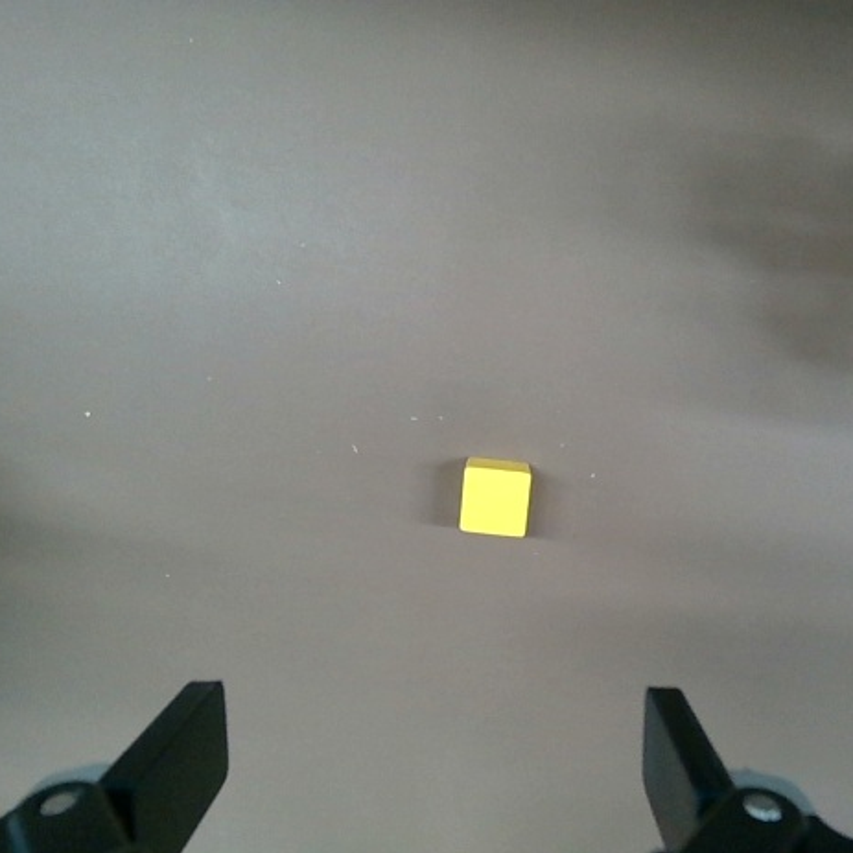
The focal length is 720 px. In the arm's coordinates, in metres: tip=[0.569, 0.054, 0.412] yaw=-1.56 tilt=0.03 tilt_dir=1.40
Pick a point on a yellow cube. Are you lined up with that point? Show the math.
Yellow cube: pixel (494, 505)
Where the gripper would land: (482, 469)
Offset right in the image ≈ 0.009 m
Offset up in the image ≈ -0.027 m
Image right, in the arm's axes = (cos(yaw), sin(yaw)) = (cos(-1.56), sin(-1.56)) = (0.011, -1.000)
Image up, in the arm's axes = (-sin(yaw), cos(yaw)) = (1.000, 0.011)
Move = offset right · image right + offset up · image up = 0.009 · (0.011, -1.000) + (-0.027) · (1.000, 0.011) = (-0.027, -0.009) m
Goal = tip + move = (0.569, 0.054) + (-0.027, -0.009) = (0.542, 0.045) m
Distance to move = √((-0.027)² + (-0.009)²) = 0.028 m
Lined up (within 0.02 m)? 0.028 ≥ 0.02, so no
